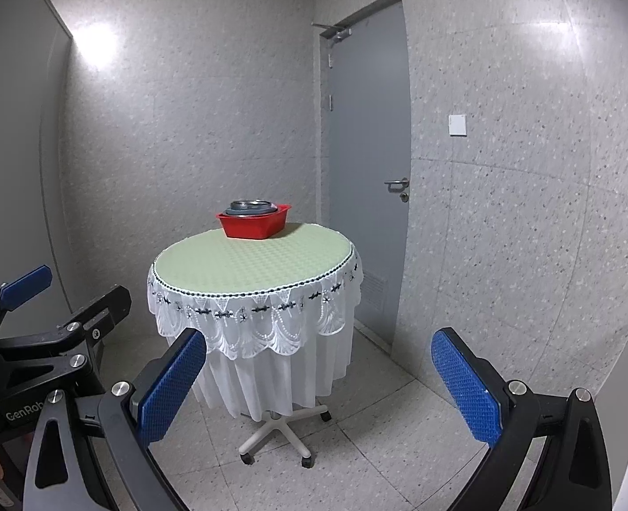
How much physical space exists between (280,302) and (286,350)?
10.7 cm

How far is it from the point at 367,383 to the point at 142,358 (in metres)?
1.501

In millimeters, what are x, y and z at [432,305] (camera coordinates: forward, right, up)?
(1227, 578, -245)

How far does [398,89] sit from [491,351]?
132.9cm

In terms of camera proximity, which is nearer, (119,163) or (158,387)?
(158,387)

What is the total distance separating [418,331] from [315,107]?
5.423 ft

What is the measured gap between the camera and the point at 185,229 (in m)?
1.645

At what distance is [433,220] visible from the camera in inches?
44.76

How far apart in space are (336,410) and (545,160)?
4.632ft

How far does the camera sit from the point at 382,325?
1.703 m

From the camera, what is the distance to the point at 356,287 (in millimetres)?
707

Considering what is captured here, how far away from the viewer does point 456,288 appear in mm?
1084

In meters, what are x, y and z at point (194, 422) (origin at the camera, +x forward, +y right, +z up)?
(1.077, -0.605, -0.827)

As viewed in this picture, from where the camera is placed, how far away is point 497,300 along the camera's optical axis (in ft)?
2.950

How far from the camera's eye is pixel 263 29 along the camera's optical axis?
54.92 inches

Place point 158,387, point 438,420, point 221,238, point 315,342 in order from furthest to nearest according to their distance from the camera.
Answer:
point 438,420 → point 221,238 → point 315,342 → point 158,387

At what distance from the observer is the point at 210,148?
1.565 meters

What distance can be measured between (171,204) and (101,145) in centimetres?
65.5

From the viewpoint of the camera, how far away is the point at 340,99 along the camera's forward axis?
162.6cm

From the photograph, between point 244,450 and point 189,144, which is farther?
point 189,144

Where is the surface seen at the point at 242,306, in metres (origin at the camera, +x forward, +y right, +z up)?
(0.524, -0.142, -0.102)

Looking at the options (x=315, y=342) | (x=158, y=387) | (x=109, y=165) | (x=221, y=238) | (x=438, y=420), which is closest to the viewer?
(x=158, y=387)

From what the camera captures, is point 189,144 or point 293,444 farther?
point 189,144
